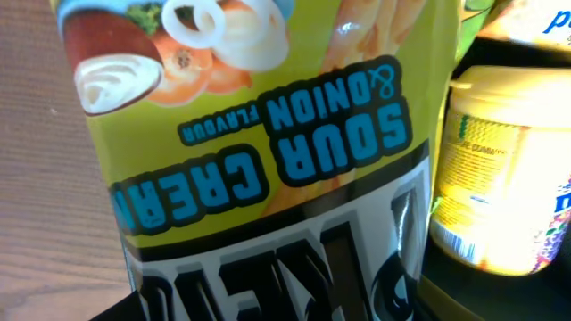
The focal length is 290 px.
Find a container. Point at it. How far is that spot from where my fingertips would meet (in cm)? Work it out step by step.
Where the fingertips would meet: at (285, 263), depth ≈ 9.5 cm
Container: at (500, 218), depth ≈ 12.3 cm
Ahead = object depth − fingertip depth = 12.3 − 9.5 = 2.8 cm
Right of the fingertips ≈ 9.2 cm
Down from the fingertips ≈ -0.9 cm
Distance = √(ahead² + right² + down²) = √(2.8² + 9.2² + (-0.9)²) = 9.7 cm
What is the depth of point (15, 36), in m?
0.142
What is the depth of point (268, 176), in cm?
6.2
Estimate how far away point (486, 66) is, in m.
0.125
